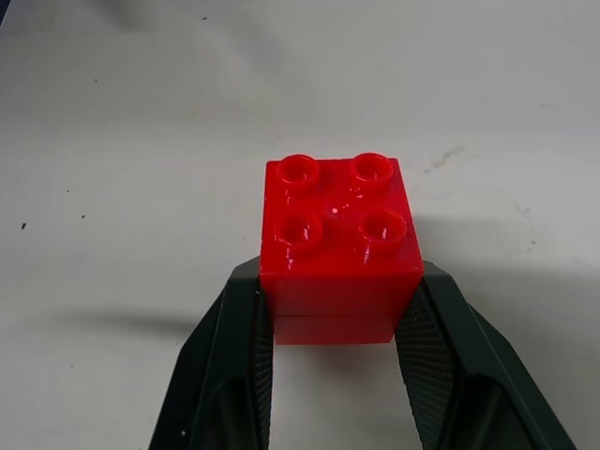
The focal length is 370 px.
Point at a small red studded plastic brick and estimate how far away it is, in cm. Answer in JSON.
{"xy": [340, 255], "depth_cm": 7.3}
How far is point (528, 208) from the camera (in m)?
0.12
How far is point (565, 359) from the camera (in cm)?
9.7
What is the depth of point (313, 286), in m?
0.07
